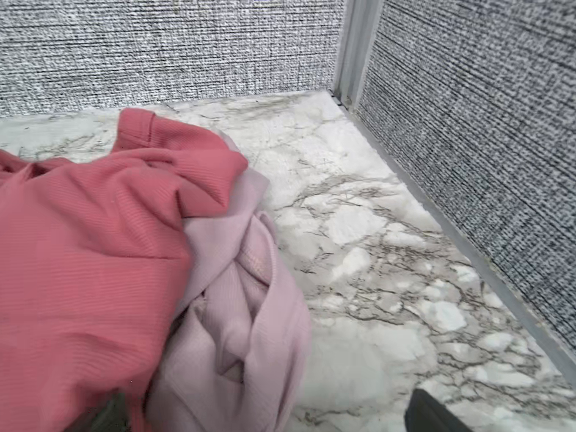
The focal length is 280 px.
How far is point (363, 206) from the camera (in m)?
0.266
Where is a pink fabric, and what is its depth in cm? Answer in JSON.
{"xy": [220, 399], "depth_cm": 12.9}
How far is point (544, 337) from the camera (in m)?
0.234
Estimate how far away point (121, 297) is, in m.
0.110
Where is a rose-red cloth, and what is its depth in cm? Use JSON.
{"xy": [28, 293], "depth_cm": 11.0}
